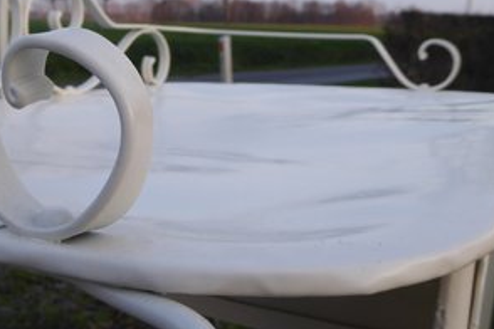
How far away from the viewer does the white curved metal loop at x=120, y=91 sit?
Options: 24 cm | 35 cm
35 cm
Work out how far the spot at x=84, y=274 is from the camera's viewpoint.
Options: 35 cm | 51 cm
35 cm
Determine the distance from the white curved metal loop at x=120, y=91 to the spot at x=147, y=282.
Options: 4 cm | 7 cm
7 cm
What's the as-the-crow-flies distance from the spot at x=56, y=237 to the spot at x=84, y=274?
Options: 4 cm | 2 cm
2 cm
